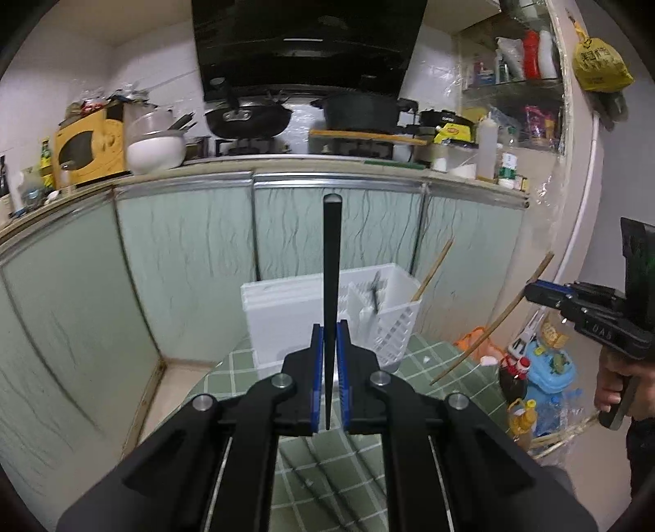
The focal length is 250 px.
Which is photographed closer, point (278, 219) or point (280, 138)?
point (278, 219)

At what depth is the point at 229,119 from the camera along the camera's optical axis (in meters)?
0.64

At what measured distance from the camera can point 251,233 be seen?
2.090ft

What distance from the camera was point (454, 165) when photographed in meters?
0.67

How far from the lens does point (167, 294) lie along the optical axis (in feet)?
2.26

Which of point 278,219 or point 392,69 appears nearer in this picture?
point 278,219

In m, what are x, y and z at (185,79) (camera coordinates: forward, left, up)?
(0.816, 0.694, 0.940)

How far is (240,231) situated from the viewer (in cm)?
63.1

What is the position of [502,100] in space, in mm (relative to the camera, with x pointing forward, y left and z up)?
(697, -755, 735)

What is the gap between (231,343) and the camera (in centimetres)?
80.3

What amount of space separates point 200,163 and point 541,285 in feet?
2.58

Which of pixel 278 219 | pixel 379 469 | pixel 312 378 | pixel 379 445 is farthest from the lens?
pixel 278 219

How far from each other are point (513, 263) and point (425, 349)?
1.956 feet

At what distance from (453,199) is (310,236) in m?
0.42

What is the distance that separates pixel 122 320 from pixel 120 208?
1.143 ft

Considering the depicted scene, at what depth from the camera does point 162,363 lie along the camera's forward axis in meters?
0.82

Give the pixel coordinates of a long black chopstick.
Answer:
(331, 287)

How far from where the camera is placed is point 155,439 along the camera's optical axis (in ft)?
0.15
